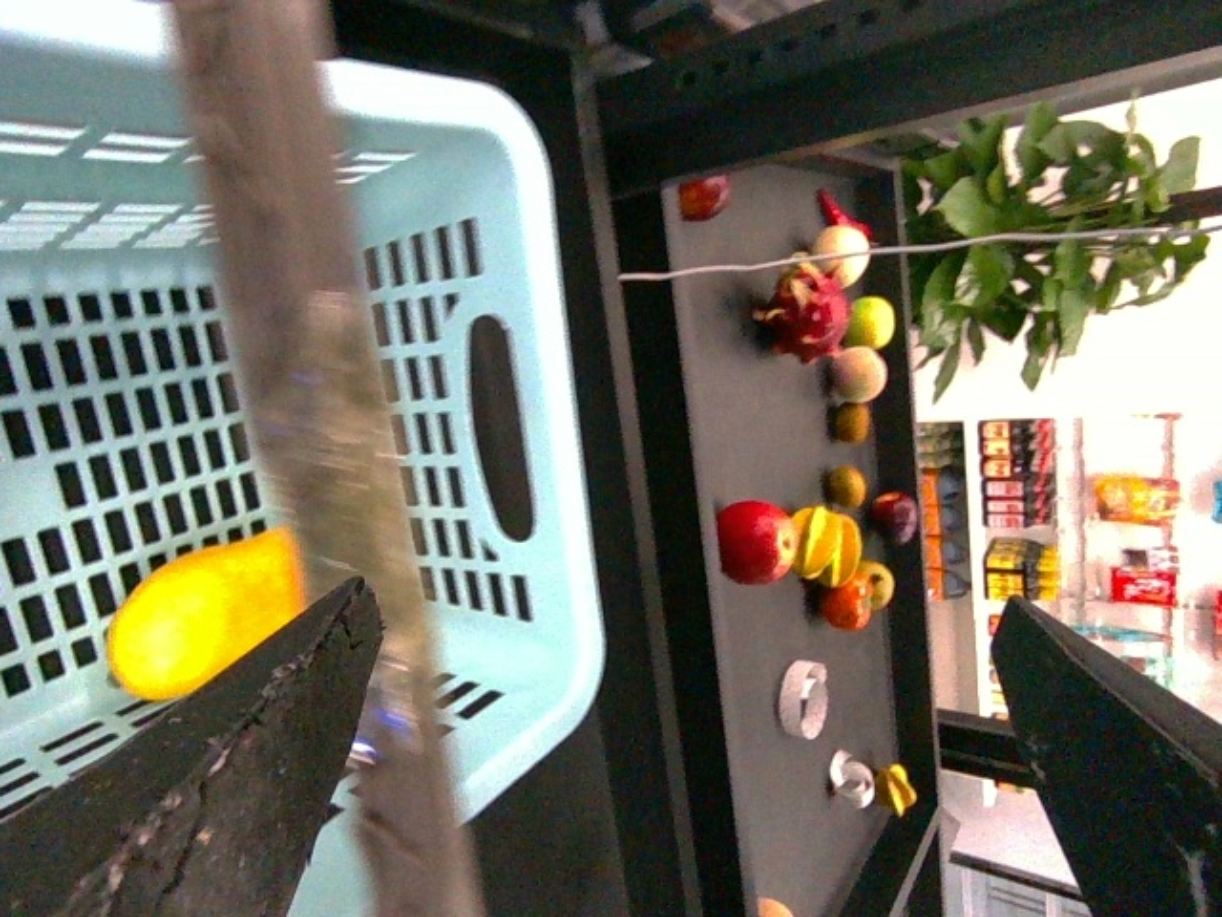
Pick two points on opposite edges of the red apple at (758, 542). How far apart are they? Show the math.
True size ≈ 9.4 cm
Edges: (758, 501), (758, 583)
Size in the image = 583 - 501 = 82 px
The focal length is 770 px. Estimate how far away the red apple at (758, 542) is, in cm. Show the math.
Depth = focal length · true size / size in the image = 770 · 9.4 / 82 = 88.3 cm
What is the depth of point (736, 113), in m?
0.555
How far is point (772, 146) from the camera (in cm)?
56.6
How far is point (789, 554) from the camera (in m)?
0.882
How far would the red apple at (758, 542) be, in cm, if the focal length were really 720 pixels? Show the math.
Depth = focal length · true size / size in the image = 720 · 9.4 / 82 = 82.5 cm
